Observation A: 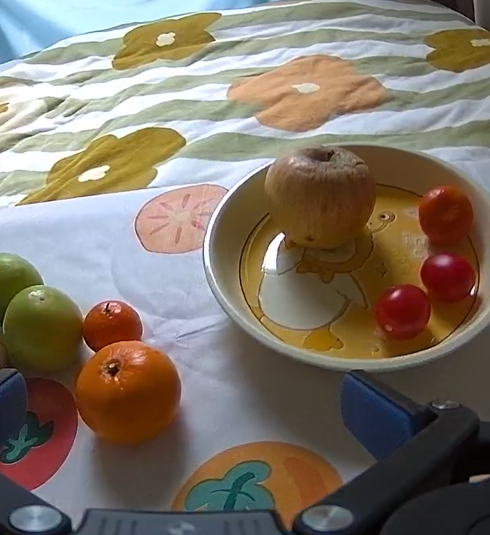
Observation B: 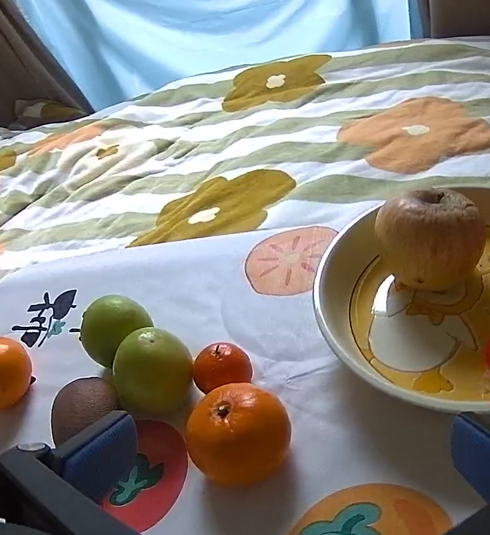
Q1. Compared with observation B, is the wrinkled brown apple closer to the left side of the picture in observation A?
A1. yes

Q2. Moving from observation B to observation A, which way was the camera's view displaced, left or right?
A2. right

